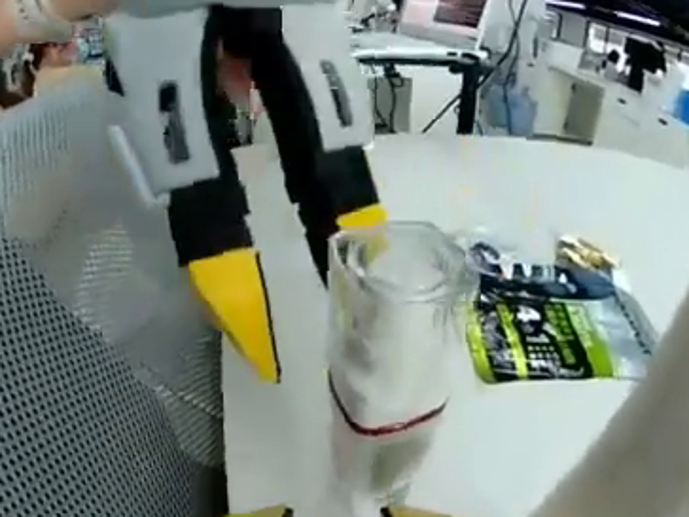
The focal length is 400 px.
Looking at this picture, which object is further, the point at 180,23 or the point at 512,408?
the point at 512,408

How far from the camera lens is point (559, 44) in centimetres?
275.4

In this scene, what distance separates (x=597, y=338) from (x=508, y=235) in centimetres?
13.0

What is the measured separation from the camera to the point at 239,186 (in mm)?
118

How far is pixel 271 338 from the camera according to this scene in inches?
4.83

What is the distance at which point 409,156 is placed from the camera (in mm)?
483

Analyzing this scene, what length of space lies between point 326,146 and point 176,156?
48mm

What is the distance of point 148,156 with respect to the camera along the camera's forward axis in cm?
10.3

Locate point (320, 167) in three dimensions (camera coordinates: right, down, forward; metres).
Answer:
(-0.008, -0.030, 0.130)

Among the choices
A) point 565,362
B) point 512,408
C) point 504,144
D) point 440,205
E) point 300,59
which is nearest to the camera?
point 300,59

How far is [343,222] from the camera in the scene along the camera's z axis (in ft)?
0.44

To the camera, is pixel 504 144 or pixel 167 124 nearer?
pixel 167 124

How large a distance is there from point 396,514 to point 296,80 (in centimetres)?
13.8

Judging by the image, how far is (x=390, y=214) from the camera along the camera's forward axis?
0.35 m

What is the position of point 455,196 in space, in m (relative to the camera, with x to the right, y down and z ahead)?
(0.110, -0.065, 0.390)

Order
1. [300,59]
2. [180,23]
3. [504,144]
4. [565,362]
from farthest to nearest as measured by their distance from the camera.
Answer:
[504,144]
[565,362]
[300,59]
[180,23]

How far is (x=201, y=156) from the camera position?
0.11m

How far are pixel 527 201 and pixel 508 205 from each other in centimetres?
3.1

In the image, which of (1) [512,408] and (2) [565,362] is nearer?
(1) [512,408]

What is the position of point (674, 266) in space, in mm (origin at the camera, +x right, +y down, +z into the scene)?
(339, -11, 308)

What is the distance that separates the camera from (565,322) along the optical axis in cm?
23.4

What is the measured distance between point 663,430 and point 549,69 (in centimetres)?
363.7
